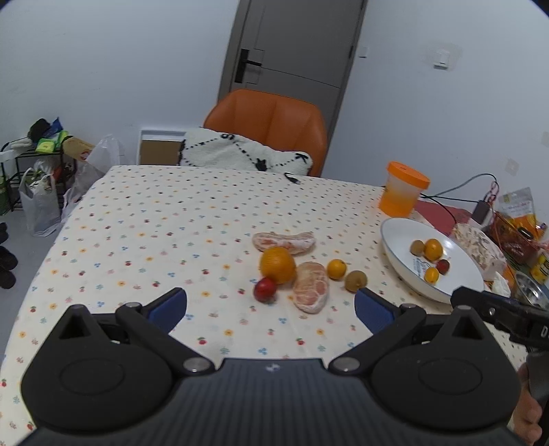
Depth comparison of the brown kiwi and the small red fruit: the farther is the brown kiwi.
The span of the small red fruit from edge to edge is two centimetres.
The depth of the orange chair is ninety-five centimetres.
